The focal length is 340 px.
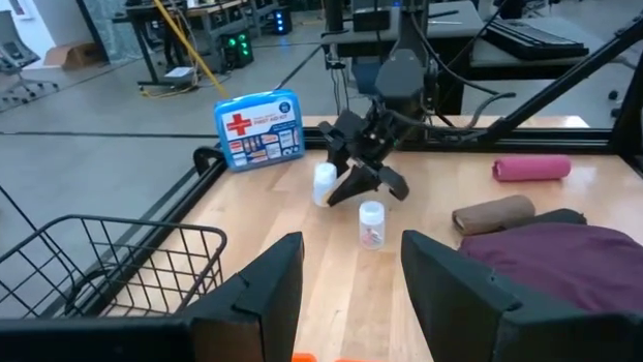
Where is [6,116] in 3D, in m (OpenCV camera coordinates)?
(-3.822, -0.785, 4.038)

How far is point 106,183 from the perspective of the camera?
2440 mm

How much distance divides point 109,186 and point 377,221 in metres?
2.547

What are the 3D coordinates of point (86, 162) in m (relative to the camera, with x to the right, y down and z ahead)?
(-1.963, -0.151, 2.774)

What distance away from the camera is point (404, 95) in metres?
0.426

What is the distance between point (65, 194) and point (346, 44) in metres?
2.395

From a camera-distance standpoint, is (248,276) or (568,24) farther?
(568,24)

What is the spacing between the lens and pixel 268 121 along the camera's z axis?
63.0cm

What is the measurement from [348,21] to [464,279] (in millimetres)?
1126

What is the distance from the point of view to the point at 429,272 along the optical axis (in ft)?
0.276

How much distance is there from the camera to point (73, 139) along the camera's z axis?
10.625 feet

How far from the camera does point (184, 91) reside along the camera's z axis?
4.081m

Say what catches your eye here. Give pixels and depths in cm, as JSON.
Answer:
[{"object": "vial", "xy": [325, 184], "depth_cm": 51.0}]

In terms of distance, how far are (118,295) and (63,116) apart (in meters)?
4.417

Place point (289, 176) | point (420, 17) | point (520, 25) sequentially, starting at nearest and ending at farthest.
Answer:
1. point (420, 17)
2. point (289, 176)
3. point (520, 25)

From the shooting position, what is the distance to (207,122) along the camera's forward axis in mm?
3163

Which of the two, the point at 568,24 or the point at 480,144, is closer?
the point at 480,144

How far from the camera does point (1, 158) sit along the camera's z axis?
9.838 feet
